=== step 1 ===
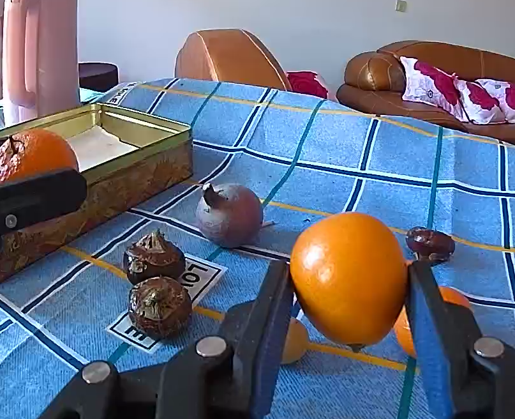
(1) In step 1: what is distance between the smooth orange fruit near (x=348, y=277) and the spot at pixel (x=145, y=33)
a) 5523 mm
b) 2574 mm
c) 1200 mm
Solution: b
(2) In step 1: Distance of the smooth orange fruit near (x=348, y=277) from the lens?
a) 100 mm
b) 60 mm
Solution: a
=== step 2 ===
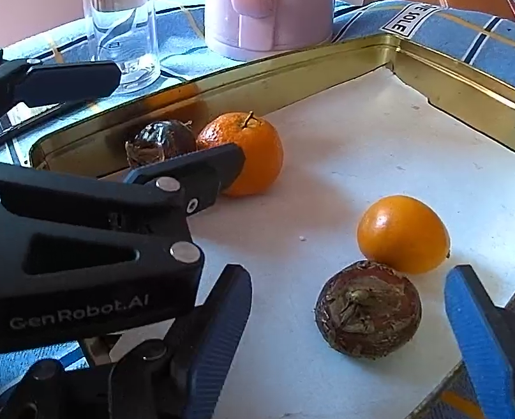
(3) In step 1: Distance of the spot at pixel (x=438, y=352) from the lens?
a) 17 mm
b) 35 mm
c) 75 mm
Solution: c
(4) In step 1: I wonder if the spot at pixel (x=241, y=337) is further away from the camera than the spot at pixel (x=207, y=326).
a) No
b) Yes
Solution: a
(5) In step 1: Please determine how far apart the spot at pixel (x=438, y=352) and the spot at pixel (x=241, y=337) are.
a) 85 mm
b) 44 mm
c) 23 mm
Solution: b
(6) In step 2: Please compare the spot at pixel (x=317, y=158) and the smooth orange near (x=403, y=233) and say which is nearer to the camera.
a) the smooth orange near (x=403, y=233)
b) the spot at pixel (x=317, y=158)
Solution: a
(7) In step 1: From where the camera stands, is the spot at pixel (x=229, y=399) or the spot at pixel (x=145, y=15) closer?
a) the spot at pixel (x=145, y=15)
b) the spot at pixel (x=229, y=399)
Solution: b
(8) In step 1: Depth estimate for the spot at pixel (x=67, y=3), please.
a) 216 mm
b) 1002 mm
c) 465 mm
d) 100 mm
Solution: c
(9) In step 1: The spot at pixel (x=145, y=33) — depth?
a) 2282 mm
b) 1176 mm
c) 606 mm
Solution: a
